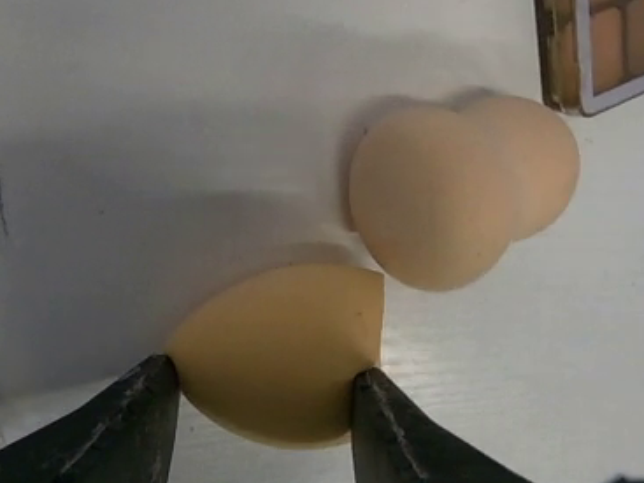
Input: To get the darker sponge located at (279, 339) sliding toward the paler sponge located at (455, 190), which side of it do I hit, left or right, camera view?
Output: left
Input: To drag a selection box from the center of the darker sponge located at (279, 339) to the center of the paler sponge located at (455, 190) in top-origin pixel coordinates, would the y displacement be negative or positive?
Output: negative
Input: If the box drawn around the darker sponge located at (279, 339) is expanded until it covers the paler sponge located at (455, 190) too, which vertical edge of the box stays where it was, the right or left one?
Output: left
